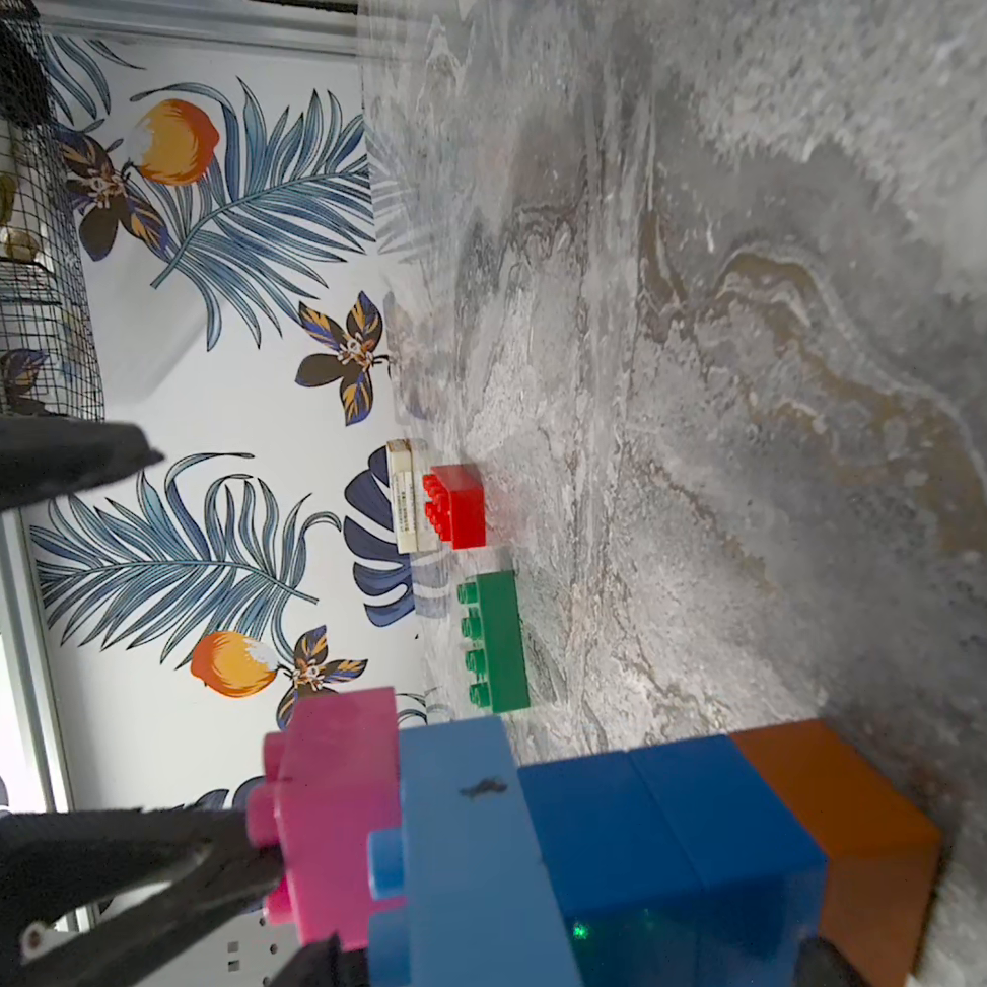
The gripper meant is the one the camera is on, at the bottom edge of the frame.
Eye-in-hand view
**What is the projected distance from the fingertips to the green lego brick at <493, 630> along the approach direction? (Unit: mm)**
213

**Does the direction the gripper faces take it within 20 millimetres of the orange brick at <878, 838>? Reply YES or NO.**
NO

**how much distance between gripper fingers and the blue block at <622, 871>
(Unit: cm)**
1.7

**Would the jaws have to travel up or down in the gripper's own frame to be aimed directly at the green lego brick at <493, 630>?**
down

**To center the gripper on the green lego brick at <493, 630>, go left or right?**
left

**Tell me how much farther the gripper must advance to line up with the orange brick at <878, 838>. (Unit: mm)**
12

